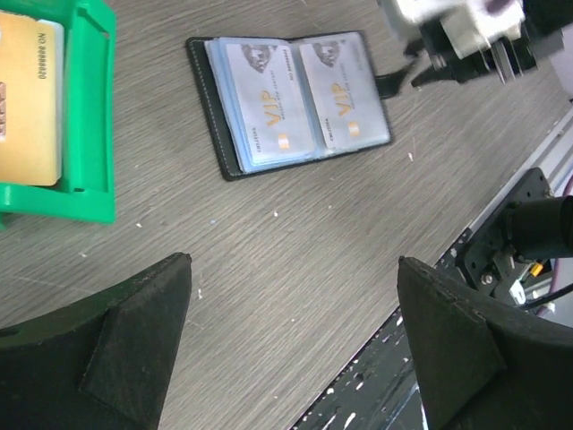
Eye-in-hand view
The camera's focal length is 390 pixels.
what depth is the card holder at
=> 37 cm.
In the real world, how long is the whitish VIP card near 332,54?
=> 10 cm.
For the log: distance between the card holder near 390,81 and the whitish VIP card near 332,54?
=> 8 cm.
